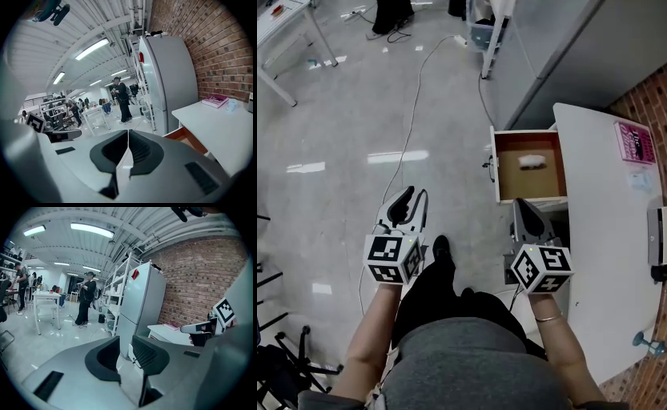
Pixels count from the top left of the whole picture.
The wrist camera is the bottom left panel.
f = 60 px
(1) Can you tell how far the point at (x=177, y=338) is from the camera?
Solution: Approx. 38.5 centimeters
(2) Camera-to-point at (x=146, y=347) range?
Solution: Approx. 6.5 centimeters
(3) Could you estimate how far the tall grey fridge seen at (x=140, y=302) is from the camera?
Solution: Approx. 73.0 centimeters
